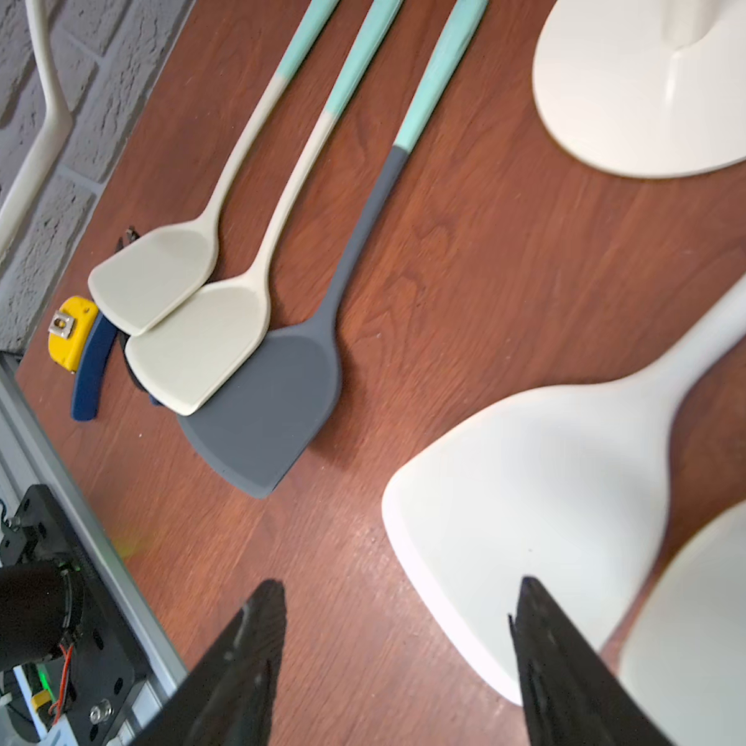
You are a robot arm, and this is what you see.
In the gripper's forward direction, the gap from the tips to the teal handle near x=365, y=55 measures 27.2 cm.
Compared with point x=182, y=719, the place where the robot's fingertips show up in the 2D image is higher.
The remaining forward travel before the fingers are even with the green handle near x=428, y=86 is 22.9 cm.
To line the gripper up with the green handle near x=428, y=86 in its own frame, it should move 1.4 cm right and 11.5 cm up.
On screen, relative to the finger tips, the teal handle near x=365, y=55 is higher.
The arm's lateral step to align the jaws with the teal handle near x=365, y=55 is 2.6 cm left.
